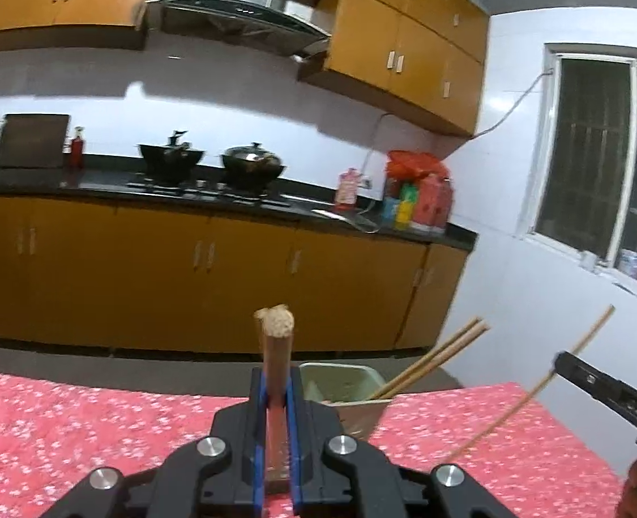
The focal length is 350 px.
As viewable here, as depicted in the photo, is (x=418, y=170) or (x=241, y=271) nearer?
(x=241, y=271)

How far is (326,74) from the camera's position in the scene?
1.612 m

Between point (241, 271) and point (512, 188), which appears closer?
point (241, 271)

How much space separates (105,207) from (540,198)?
7.023ft

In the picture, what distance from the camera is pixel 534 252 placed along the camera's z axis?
1619mm

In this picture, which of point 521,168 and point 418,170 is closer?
point 521,168

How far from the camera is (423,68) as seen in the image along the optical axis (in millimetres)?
1720

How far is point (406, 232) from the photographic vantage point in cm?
175.9

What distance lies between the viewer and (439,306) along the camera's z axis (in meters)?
2.035

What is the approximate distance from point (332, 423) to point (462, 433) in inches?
21.74

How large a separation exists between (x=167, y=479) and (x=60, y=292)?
1.465 meters

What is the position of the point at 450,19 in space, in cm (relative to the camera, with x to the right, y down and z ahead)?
(87.2, -150.5, 168.7)

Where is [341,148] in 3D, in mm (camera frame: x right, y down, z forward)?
(148, -673, 2057)

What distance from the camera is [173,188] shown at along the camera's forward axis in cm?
134.0

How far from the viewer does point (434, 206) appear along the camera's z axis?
2.004 meters

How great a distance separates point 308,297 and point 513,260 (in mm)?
1162

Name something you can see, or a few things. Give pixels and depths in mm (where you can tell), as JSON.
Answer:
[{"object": "kitchen counter", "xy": [107, 187], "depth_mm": 1149}, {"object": "beige utensil holder", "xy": [337, 386], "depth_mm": 356}, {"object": "brown wooden chopstick", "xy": [276, 343]}]

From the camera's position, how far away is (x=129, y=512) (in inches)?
1.90
